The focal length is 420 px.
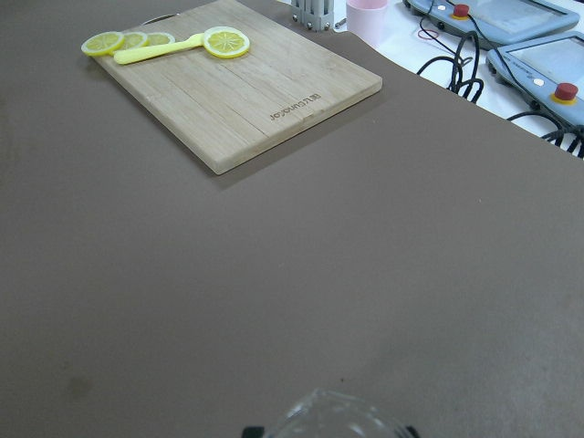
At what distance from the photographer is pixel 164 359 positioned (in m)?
0.293

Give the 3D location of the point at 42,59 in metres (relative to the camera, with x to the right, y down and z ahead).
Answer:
(-0.346, -0.218, 0.581)

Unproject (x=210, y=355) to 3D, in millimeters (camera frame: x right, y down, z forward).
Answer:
(-58, 96, 295)

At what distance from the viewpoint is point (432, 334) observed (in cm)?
30.4

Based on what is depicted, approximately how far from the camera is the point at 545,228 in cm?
37.0

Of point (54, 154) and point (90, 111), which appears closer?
point (54, 154)

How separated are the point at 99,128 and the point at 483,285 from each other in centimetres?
42.2

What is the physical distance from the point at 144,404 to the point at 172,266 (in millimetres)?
108

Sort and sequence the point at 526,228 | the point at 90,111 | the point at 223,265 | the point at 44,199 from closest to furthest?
the point at 223,265 < the point at 526,228 < the point at 44,199 < the point at 90,111

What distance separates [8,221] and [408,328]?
1.174 ft

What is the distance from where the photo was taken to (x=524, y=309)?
1.038 feet

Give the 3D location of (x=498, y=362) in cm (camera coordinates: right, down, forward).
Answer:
(14.1, 10.0, 29.0)

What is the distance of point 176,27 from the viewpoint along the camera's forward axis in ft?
1.973

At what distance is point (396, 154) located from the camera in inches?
17.24

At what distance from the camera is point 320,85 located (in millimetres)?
496

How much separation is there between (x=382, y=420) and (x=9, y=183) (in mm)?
401

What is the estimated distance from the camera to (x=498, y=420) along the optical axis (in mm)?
265

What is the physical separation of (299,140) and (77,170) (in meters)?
0.230

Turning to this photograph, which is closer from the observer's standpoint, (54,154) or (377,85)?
(54,154)

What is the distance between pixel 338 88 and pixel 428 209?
0.189m

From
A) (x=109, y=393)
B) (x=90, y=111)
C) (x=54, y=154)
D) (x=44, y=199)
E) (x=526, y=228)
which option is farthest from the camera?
(x=90, y=111)

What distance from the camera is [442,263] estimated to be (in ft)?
1.135

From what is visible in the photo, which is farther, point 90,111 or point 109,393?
point 90,111
